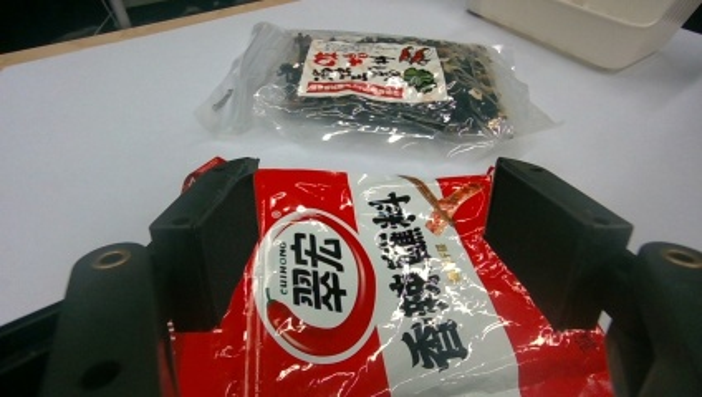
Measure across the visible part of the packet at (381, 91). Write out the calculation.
Actual span: about 27.7 cm
Endpoints: (225, 77), (534, 106)
Span in the image = sqrt((534 - 225)^2 + (106 - 77)^2) = 310 px
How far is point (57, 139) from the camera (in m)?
0.26
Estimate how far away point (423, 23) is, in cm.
44.9
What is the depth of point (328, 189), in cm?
22.9
